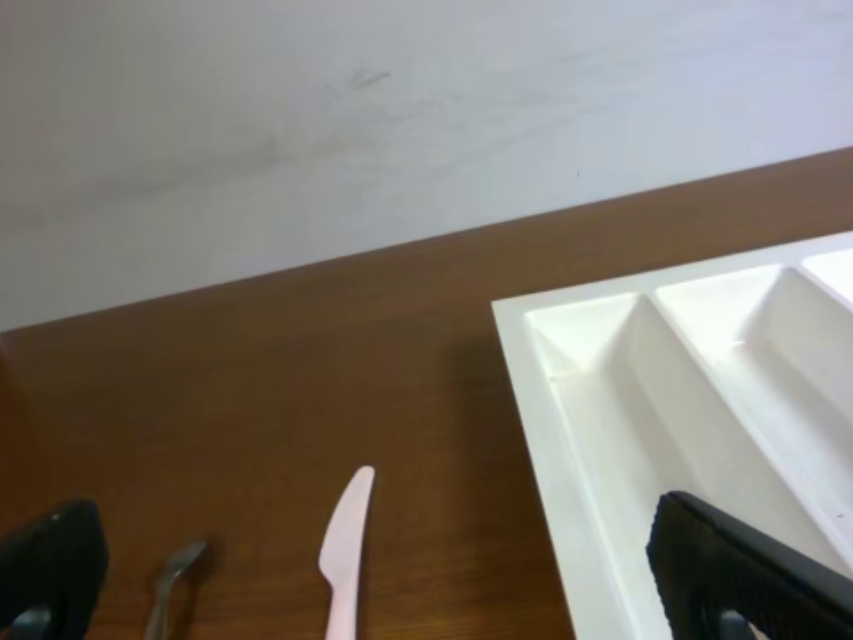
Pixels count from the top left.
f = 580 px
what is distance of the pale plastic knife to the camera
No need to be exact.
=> 29 cm
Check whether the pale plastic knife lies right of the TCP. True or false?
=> False
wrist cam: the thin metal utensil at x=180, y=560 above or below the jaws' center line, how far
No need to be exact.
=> 18 cm down
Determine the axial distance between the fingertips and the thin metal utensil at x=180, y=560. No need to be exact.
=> 15 cm
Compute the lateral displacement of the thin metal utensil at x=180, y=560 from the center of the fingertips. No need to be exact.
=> 11 cm left
